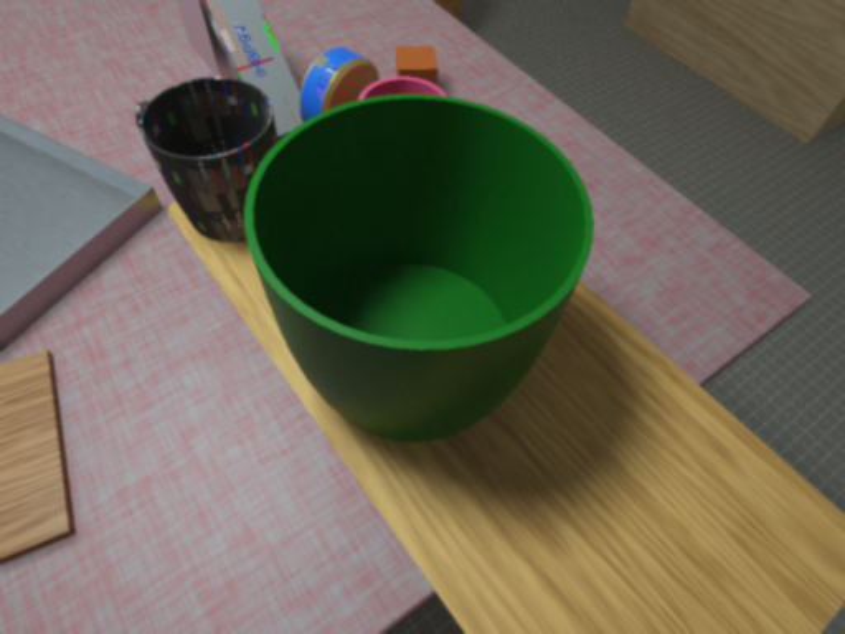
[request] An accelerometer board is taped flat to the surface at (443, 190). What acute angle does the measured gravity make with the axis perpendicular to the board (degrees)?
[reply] 86
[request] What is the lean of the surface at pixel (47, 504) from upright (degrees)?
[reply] 90
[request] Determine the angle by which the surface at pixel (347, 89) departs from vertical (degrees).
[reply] 0
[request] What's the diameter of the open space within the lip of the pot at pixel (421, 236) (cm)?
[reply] 18.1
